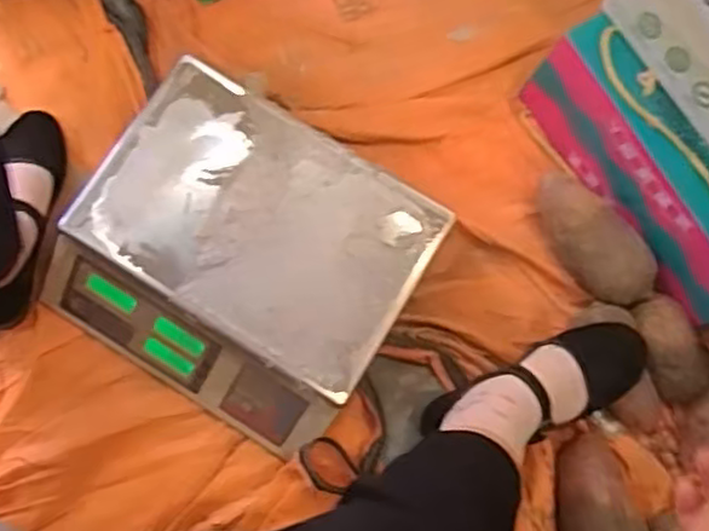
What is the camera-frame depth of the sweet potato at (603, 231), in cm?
83.7
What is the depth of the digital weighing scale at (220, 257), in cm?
80.4
